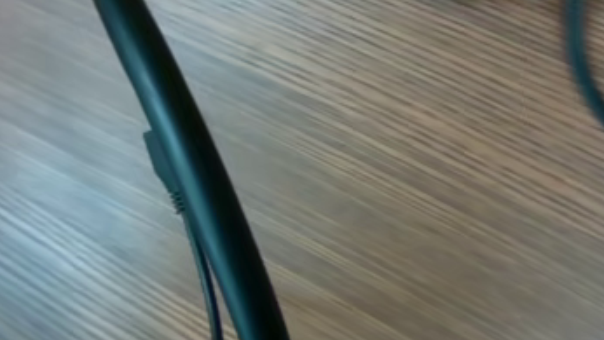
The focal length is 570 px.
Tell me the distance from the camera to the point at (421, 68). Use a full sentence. The point at (421, 68) sits 231 millimetres from the camera.
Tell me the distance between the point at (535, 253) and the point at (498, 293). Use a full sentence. Taking depth into account, the point at (535, 253) and the point at (498, 293) are 23 millimetres apart.
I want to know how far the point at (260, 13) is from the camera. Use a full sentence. The point at (260, 13) sits 248 millimetres from the camera.
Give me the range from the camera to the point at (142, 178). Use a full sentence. The point at (142, 178) sits 288 millimetres from the camera.
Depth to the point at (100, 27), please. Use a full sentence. The point at (100, 27) appears at a camera distance of 276 millimetres.
